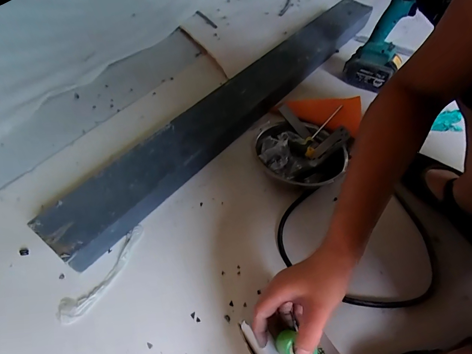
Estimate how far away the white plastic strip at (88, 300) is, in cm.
45.5
